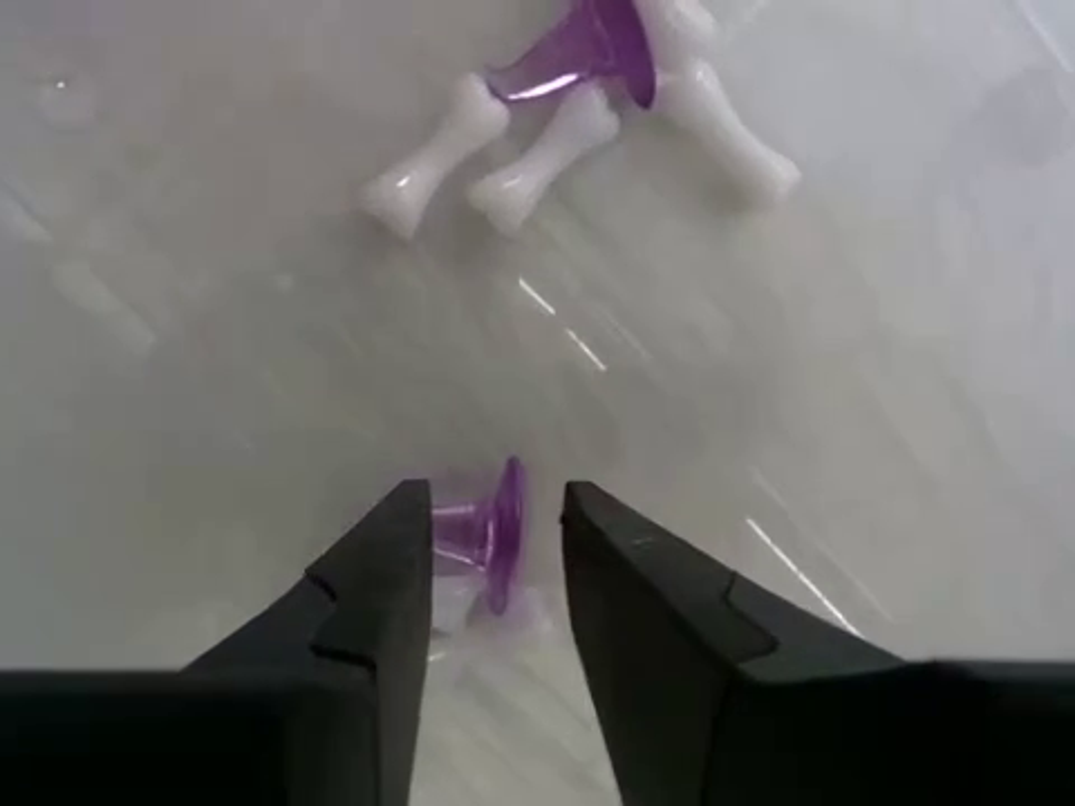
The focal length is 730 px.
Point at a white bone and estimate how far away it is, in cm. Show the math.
Pixel: (399, 191)
Edge pixels: (382, 221), (491, 96)
Size in pixels = √((491 - 382)² + (221 - 96)²) = 166 px
True size ≈ 2.5 cm
Depth = focal length × true size / size in pixels = 730 × 2.5 / 166 = 11.0 cm
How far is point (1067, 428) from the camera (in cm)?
12.5
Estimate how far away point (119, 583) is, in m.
0.116
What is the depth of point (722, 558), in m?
0.123
